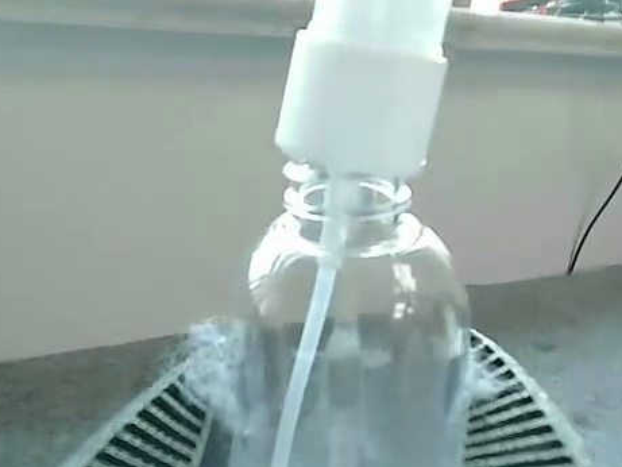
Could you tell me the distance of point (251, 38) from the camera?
0.45m

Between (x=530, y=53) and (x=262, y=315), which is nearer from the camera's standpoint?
(x=262, y=315)

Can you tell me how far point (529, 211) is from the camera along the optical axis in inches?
25.22

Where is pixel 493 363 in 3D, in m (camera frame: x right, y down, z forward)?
(0.034, 0.024, 0.115)

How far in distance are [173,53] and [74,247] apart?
15.9cm

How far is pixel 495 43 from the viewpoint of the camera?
51.8cm

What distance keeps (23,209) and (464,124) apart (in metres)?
0.39

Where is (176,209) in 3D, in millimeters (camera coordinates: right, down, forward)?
(-106, -19, 473)

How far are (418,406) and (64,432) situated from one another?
0.35m

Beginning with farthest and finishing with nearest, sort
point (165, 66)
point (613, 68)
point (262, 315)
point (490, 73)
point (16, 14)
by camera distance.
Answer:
point (613, 68)
point (490, 73)
point (165, 66)
point (16, 14)
point (262, 315)

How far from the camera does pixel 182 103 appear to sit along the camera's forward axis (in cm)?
45.2

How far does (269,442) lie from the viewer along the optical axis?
111 mm

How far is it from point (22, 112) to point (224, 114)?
0.470 feet

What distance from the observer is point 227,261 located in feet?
1.66

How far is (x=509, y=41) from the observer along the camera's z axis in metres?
0.52

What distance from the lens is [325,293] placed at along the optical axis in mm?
104

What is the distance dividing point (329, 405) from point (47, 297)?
1.284 feet

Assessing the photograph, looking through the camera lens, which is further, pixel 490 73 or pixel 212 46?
pixel 490 73

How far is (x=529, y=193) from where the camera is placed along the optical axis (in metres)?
0.63

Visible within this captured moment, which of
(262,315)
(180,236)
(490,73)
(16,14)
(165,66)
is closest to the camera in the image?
(262,315)

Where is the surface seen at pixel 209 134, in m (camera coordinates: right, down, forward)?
(-0.078, -0.076, 0.469)

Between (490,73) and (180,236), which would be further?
(490,73)

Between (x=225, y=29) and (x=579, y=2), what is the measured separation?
298 mm
